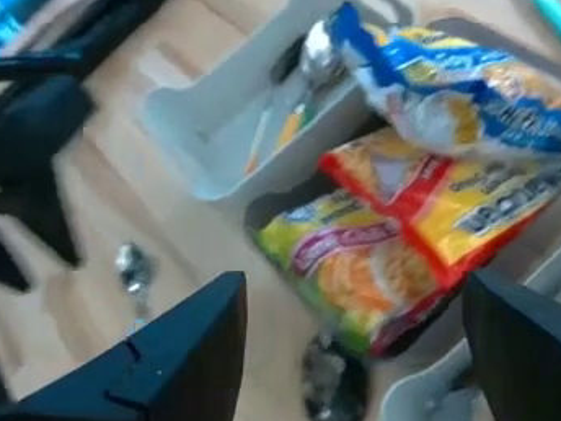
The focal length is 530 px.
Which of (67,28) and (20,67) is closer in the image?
(20,67)

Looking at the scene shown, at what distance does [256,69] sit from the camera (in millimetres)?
460

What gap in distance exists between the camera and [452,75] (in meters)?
0.260

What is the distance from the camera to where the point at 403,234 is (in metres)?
0.276

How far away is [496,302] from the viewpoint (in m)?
0.088

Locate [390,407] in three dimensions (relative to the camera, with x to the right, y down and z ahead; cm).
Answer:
(5.4, 9.5, 25.5)

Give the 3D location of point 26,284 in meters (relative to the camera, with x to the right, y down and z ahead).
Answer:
(-0.169, 0.049, 0.363)

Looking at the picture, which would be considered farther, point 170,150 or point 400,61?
point 170,150

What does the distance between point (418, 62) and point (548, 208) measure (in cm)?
13.3

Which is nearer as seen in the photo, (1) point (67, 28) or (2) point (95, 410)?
(2) point (95, 410)

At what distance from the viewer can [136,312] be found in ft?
1.448

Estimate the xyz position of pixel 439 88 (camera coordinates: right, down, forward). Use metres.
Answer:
(0.077, -0.058, 0.250)

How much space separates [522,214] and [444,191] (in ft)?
0.144

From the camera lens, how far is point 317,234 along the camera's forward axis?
1.003 ft

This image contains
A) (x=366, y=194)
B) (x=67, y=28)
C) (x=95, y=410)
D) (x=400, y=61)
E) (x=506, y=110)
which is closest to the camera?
(x=95, y=410)

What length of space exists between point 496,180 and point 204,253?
0.240 meters

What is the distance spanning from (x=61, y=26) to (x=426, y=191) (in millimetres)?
557

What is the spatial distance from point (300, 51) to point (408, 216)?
0.775 ft

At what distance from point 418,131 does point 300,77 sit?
0.211m

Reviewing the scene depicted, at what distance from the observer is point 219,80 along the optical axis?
448 millimetres

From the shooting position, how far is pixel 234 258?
1.385ft

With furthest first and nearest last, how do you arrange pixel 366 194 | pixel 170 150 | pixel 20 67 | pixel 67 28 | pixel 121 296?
pixel 67 28
pixel 20 67
pixel 121 296
pixel 170 150
pixel 366 194

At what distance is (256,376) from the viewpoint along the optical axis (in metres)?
0.373
